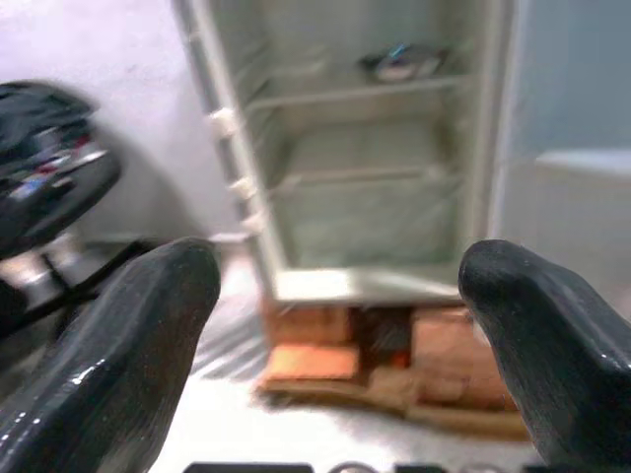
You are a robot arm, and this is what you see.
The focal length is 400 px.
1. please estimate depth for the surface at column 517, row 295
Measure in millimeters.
78 millimeters.
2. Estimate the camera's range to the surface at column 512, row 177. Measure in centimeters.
50 centimeters.
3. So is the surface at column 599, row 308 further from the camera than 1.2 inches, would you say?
Yes.
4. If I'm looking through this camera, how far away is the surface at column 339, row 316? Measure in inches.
36 inches.
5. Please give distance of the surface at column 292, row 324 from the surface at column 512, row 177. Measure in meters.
0.60 meters.
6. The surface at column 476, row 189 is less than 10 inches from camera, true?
No.
